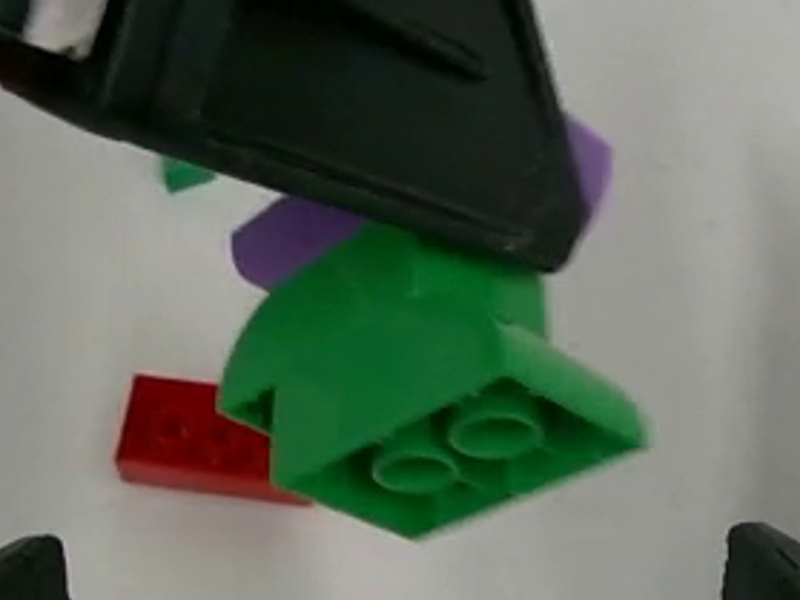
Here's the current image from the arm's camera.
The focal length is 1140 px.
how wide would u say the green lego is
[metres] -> approximately 0.050 meters
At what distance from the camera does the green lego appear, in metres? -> approximately 0.160 meters
